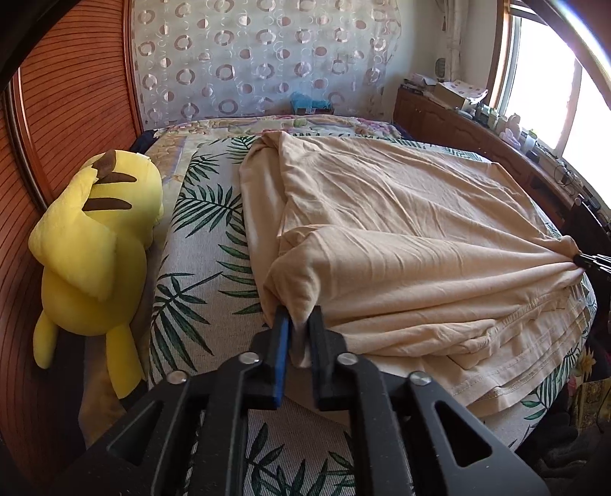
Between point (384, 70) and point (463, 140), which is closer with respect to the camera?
point (463, 140)

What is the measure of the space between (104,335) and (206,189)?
305 millimetres

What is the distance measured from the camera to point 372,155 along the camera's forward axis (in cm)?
29.8

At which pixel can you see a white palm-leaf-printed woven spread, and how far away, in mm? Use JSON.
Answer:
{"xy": [199, 267], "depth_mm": 164}

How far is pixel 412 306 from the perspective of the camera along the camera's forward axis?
5.21 inches

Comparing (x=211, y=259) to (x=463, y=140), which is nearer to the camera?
(x=211, y=259)

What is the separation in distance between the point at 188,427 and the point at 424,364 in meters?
0.128

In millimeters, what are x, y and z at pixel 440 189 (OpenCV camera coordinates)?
(183, -89, 260)

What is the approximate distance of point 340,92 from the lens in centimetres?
163.9

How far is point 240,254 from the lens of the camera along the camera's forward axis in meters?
0.175

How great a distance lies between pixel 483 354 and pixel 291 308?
13.9 centimetres

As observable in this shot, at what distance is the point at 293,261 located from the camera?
0.405 feet

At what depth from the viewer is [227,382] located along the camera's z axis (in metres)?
0.064

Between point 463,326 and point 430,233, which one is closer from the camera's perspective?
point 463,326

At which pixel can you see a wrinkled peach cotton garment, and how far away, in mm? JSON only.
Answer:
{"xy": [401, 237], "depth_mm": 159}

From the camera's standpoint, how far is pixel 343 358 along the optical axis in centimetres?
7.6

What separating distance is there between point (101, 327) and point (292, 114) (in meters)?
1.926

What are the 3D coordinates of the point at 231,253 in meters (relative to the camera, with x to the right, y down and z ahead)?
(-0.051, -0.003, 0.175)

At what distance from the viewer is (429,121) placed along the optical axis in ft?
4.846
